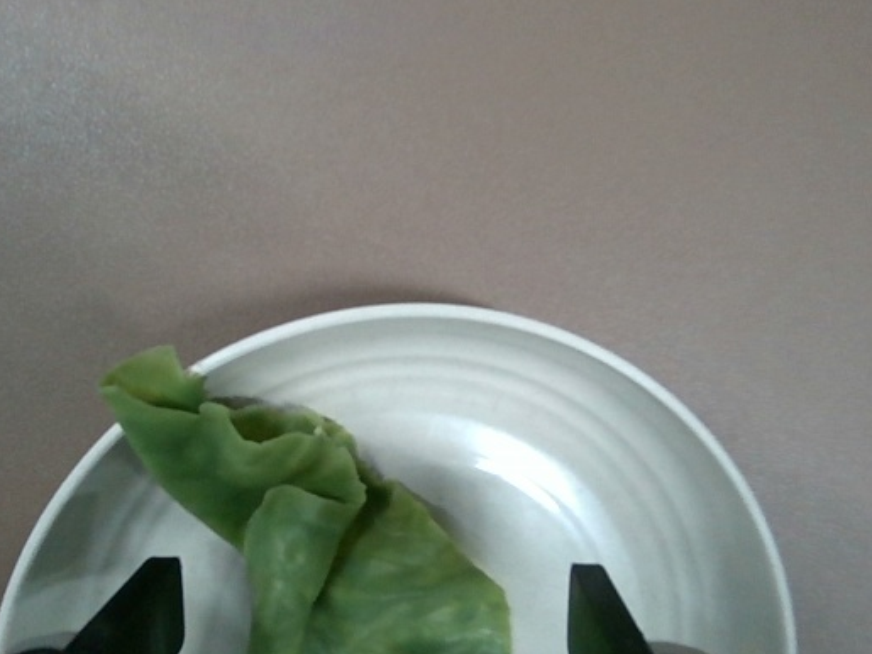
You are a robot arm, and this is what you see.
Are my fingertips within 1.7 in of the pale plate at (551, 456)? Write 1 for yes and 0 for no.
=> 0
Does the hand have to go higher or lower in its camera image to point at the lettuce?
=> down
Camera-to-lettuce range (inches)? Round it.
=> around 7 in
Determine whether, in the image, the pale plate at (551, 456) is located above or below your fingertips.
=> above
